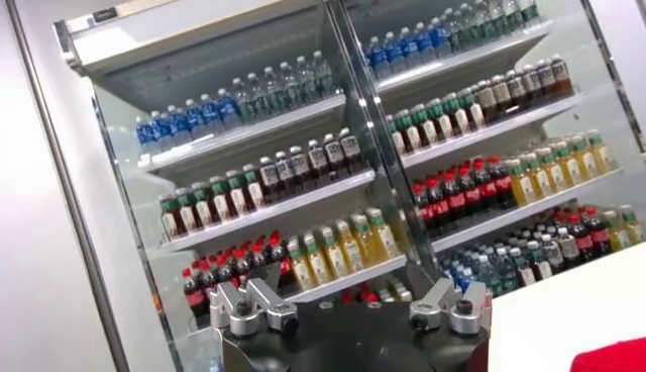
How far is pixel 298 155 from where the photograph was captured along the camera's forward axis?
1367 millimetres

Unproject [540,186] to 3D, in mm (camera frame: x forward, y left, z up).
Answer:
(1371, -901, 20)

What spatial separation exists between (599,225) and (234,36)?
5.424 ft

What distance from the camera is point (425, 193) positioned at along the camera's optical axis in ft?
4.499

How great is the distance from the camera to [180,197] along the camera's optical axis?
53.55 inches

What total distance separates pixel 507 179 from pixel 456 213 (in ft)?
0.843

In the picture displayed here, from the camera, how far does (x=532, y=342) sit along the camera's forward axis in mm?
400

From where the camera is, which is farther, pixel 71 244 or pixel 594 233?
pixel 71 244

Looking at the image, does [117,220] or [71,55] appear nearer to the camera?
[71,55]

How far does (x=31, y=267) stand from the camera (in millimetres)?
1838

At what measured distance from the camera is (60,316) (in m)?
1.830

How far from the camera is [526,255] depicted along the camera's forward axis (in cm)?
134.9

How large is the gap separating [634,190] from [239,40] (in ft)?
5.726

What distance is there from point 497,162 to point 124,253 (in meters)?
1.997

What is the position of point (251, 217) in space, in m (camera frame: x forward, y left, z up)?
(1.322, 0.283, -0.105)

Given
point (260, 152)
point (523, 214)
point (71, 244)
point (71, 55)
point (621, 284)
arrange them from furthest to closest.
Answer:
point (71, 244)
point (260, 152)
point (523, 214)
point (71, 55)
point (621, 284)

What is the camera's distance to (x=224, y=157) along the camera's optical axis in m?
1.507
